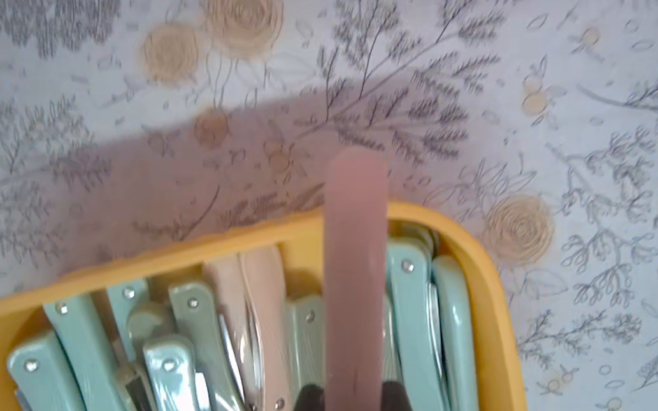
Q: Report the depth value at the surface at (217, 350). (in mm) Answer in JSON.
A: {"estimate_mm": 224}
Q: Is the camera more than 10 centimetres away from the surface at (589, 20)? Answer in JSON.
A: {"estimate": true}
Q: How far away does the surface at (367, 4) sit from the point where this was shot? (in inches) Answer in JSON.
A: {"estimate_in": 8.2}
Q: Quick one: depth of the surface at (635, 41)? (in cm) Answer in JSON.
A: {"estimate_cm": 21.1}
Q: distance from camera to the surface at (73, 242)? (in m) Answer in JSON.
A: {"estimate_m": 0.237}
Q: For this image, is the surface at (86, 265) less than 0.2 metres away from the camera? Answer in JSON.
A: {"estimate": false}
